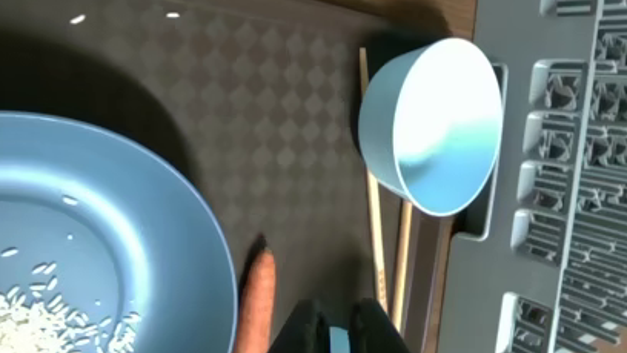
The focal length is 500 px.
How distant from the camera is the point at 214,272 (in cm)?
25.7

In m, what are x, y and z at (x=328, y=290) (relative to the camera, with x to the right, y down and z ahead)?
(0.011, 0.082, 0.364)

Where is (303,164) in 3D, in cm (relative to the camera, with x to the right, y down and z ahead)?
(-0.6, -0.8, 33.1)

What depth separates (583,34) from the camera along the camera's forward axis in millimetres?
342

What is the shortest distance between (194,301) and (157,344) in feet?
0.113

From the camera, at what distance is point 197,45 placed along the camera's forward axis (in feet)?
0.892

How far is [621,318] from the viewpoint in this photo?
548mm

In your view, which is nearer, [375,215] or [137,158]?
[137,158]

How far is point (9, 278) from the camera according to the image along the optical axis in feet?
0.774

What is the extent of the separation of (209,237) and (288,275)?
10.5cm

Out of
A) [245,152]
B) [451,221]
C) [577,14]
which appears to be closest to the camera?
[245,152]

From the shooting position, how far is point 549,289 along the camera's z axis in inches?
14.79

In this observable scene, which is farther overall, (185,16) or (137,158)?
(185,16)

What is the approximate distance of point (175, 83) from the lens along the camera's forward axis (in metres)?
0.269

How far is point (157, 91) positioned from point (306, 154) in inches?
4.17

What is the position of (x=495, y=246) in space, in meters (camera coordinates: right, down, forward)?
(0.150, 0.057, 0.407)

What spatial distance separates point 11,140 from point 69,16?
6.6cm

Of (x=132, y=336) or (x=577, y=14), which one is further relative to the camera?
(x=577, y=14)

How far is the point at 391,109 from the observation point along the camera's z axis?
0.973 feet

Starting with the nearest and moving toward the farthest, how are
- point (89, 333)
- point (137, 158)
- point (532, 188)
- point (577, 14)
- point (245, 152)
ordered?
point (137, 158), point (89, 333), point (245, 152), point (577, 14), point (532, 188)

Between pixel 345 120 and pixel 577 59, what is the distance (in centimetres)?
17.5

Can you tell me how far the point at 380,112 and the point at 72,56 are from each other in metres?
0.171

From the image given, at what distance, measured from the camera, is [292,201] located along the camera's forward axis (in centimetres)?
33.1
